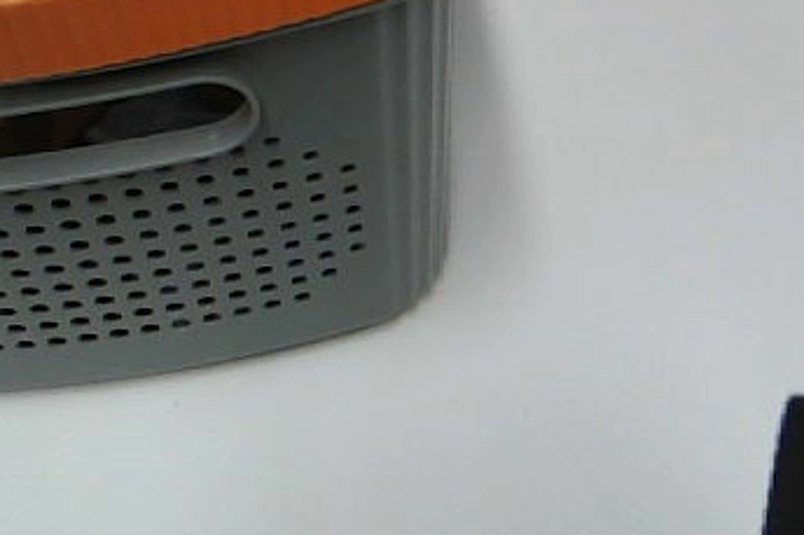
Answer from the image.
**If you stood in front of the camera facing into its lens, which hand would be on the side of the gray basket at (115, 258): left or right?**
right

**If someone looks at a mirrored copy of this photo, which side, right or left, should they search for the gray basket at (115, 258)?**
right

